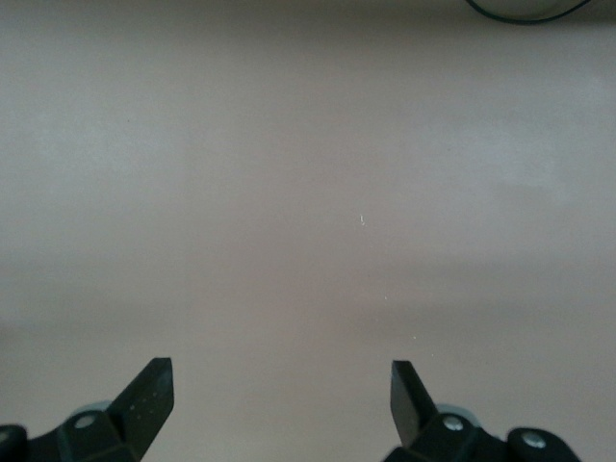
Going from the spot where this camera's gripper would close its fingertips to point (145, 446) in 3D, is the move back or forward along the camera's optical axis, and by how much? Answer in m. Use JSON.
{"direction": "back", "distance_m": 0.039}

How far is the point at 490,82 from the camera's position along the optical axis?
54.7cm

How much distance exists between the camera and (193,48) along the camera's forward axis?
522mm

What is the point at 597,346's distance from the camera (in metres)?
0.592

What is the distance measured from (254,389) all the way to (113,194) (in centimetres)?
35.8

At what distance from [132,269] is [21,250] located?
16.0cm

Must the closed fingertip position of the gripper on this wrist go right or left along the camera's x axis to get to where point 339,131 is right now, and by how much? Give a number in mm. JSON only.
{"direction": "right", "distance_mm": 53}

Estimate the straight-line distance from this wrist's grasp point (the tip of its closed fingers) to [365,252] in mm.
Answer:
409

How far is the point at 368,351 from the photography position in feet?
1.883

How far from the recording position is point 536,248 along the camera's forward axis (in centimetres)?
57.4

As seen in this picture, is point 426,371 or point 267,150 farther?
point 426,371

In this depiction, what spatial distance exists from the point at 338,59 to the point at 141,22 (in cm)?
28.0

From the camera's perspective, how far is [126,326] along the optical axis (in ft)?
1.813

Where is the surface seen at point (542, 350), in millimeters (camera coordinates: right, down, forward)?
(370, 189, 588)

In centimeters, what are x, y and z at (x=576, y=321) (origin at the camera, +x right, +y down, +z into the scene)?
(42.3, 14.3, 58.7)

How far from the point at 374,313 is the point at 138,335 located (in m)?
0.358

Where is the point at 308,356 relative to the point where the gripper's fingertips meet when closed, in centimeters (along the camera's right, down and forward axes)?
(0.8, 13.1, 40.7)

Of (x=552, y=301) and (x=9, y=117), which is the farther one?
(x=552, y=301)

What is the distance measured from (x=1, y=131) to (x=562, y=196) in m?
0.829

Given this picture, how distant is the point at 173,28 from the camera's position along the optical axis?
51.7cm

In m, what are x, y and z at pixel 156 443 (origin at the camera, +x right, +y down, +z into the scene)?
(-0.237, 0.324, 0.568)

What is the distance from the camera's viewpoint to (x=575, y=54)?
55.0 centimetres

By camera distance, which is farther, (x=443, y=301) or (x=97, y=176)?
(x=443, y=301)

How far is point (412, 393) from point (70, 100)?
23.41 inches

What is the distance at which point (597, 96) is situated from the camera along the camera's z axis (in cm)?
55.7
